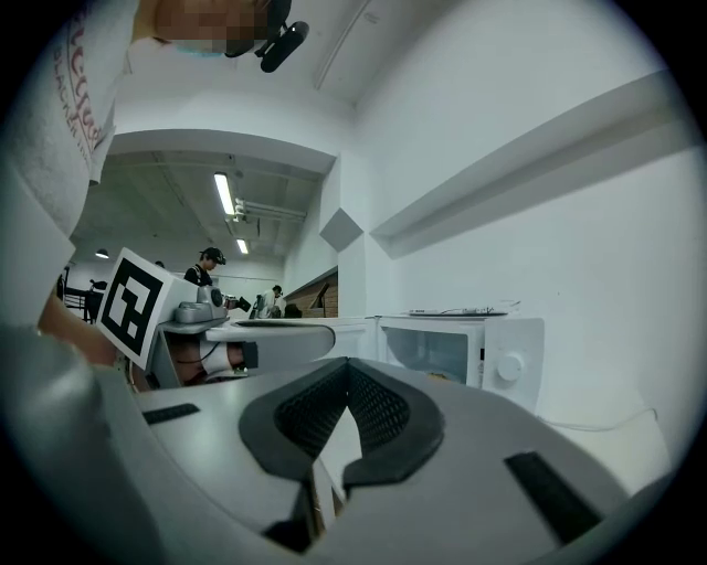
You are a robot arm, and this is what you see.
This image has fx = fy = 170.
<question>distance from camera to the microwave @ (458, 348)?</question>
<answer>527mm</answer>
<question>How far is the point at (266, 264) located from the point at (283, 195)?</question>
<answer>3154mm</answer>
<question>Which of the point at (446, 219) and the point at (207, 228) is the camera farther from?</question>
<answer>The point at (207, 228)</answer>
